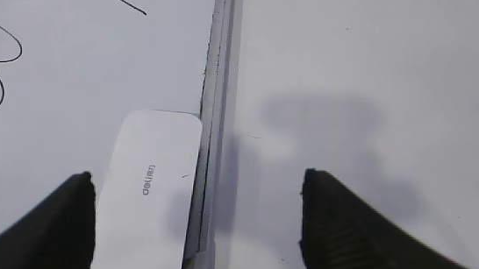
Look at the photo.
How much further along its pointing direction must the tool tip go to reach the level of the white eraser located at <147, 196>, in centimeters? Close to 13.6 cm.
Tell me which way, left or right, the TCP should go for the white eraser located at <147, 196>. Left, I think.
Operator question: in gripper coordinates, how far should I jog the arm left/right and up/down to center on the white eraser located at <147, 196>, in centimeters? Go 3.0 cm left and 9.8 cm down.
